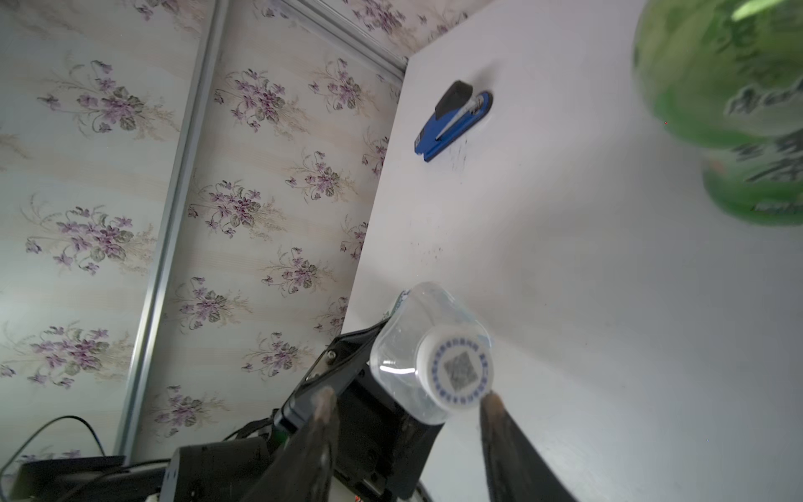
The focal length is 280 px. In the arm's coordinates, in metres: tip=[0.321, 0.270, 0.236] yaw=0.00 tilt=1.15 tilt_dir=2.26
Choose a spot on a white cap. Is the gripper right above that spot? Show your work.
White cap: at (459, 369)
Spot straight below the gripper: (647, 377)
Error right in the picture ≈ -0.003 m
Error up in the picture ≈ 0.011 m
Picture right, in the arm's axes = (cos(yaw), sin(yaw)) = (cos(0.00), sin(0.00)) = (1.000, 0.000)
Picture up, in the arm's axes = (-sin(yaw), cos(yaw)) = (0.000, 1.000)
Move = error right × picture right + error up × picture up = -0.003 × (1.000, 0.000) + 0.011 × (0.000, 1.000) = (-0.003, 0.011) m
New position = tip + move = (0.321, 0.270) + (-0.003, 0.011) = (0.318, 0.281) m
Length of the move = √((-0.003)² + 0.011²) = 0.011 m
Lined up (within 0.02 m)? 0.011 < 0.02, so yes
